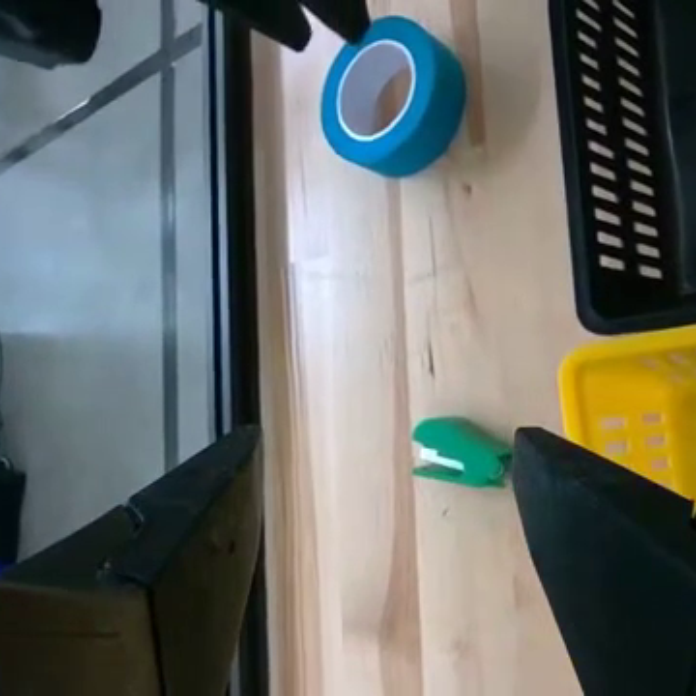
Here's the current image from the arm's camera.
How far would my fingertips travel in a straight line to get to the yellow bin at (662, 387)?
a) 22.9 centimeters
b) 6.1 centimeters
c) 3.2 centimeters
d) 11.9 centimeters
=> d
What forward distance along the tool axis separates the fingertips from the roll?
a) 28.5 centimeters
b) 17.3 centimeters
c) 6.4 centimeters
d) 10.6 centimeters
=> b
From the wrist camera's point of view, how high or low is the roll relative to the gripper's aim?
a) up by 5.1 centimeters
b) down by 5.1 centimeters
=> a
